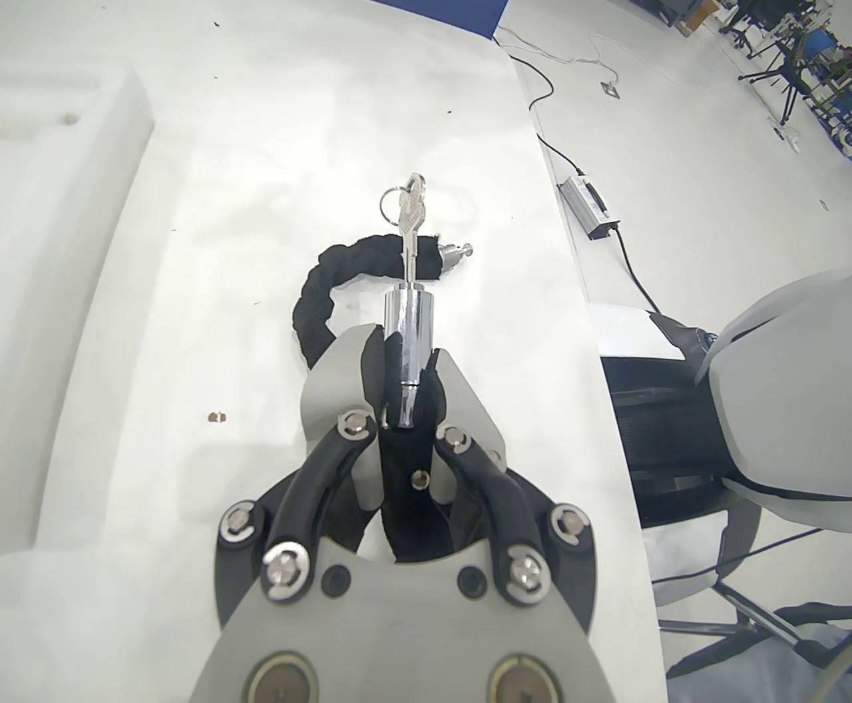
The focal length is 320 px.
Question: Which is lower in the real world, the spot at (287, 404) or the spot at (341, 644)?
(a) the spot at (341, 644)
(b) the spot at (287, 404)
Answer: (b) the spot at (287, 404)

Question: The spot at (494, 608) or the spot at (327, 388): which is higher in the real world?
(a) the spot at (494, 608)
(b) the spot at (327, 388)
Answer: (a) the spot at (494, 608)

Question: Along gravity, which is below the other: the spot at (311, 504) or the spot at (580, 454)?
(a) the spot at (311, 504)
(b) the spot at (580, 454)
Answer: (b) the spot at (580, 454)

